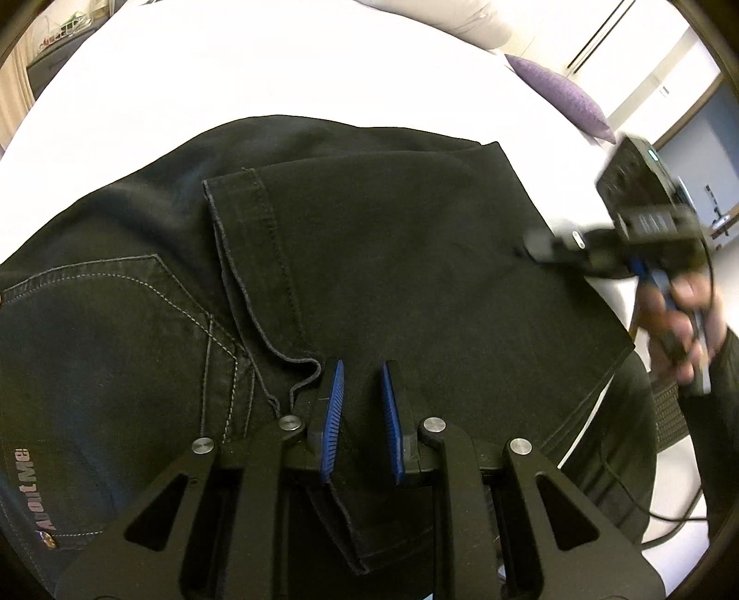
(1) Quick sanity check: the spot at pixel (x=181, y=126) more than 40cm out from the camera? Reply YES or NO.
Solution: NO
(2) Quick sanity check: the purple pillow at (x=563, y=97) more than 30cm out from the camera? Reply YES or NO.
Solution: YES
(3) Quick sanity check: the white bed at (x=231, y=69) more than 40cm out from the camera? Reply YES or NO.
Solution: NO
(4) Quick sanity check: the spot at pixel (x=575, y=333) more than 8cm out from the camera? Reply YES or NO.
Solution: YES
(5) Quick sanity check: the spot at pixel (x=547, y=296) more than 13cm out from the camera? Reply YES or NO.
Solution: YES
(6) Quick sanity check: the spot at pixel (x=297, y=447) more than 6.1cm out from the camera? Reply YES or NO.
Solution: YES
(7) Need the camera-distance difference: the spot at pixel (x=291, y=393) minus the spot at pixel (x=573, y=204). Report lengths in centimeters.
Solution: -21cm
